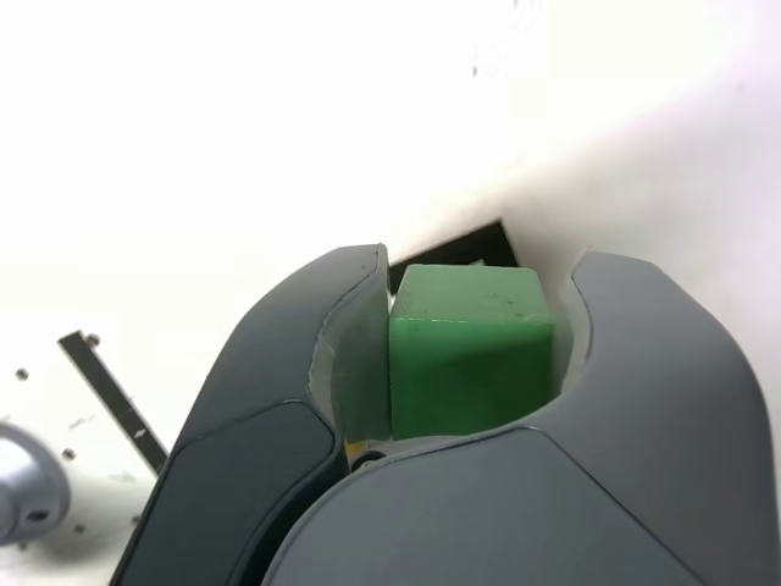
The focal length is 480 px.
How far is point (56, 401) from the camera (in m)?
0.325
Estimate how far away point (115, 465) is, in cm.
34.0
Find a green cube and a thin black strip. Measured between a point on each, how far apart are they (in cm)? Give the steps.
Green cube: at (470, 332), depth ~ 10.6 cm
Thin black strip: at (79, 353), depth ~ 31.0 cm
Difference in the image plane ~ 22.2 cm
Depth difference = 31.0 - 10.6 = 20.4 cm
Straight-line distance = sqrt(difference in the image plane**2 + depth difference**2) = sqrt(22.2**2 + 20.4**2) = 30.1 cm
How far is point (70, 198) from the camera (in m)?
0.276
